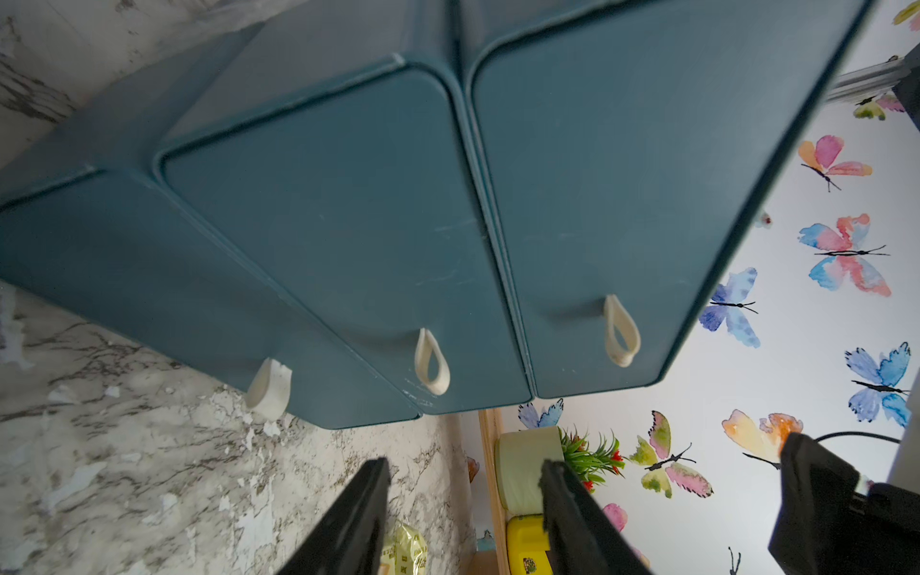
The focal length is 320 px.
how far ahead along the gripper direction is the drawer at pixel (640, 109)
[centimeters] 1.2
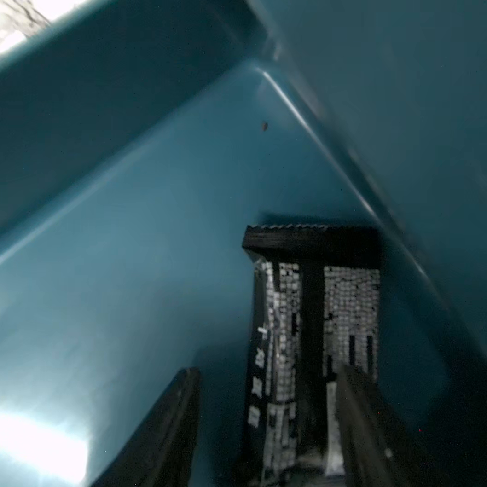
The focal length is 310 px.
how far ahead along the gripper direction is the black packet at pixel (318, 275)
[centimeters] 1.7
